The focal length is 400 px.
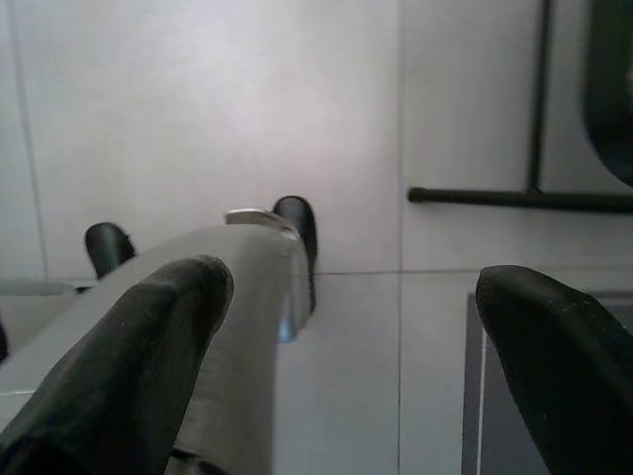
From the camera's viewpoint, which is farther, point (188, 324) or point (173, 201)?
point (173, 201)

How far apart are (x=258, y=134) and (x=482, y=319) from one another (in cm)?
53.5

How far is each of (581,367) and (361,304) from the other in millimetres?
585

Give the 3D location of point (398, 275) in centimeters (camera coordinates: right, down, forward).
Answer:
(12.8, 6.7, 63.3)

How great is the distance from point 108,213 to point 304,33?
397 mm

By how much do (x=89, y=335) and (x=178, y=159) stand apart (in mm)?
575

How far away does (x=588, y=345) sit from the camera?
0.065 meters

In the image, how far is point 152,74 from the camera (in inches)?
22.74

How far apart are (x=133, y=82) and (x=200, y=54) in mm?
106

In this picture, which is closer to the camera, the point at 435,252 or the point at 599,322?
the point at 599,322

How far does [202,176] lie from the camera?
0.604 metres

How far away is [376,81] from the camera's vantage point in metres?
0.583

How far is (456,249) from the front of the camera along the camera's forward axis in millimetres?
625

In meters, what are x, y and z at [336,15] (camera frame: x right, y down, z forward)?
(0.028, -0.302, 0.555)

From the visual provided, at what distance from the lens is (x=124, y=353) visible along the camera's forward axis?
2.41 inches

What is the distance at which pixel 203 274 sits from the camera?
0.300ft

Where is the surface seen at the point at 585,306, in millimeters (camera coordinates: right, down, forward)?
(49, 13, 73)

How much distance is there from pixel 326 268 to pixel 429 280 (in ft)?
0.538

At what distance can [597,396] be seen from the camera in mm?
63

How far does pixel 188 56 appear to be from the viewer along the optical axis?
22.51 inches

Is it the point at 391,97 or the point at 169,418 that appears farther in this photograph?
the point at 391,97
